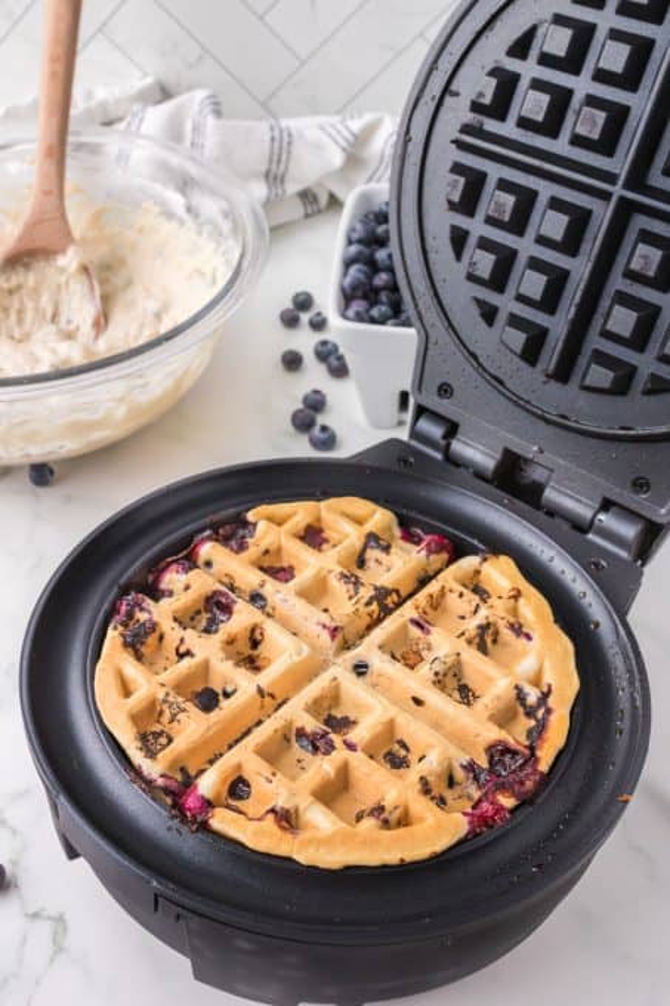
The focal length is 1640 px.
- the golden blueberry waffle width: 16.8 centimetres
- spatial distance the golden blueberry waffle at (339,684) to the white ceramic dish at (367,339): 22.6 centimetres
- lens-to-golden blueberry waffle distance: 58.8 centimetres
